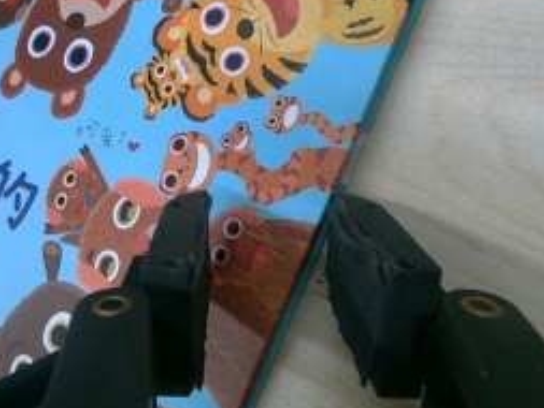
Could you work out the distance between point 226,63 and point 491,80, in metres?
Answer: 0.069
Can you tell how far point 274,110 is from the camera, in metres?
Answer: 0.127
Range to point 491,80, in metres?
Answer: 0.113
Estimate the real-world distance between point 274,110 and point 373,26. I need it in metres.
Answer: 0.033
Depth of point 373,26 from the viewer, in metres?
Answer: 0.123
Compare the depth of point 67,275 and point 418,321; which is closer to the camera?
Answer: point 418,321
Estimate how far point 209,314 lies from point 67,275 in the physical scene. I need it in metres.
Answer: 0.050
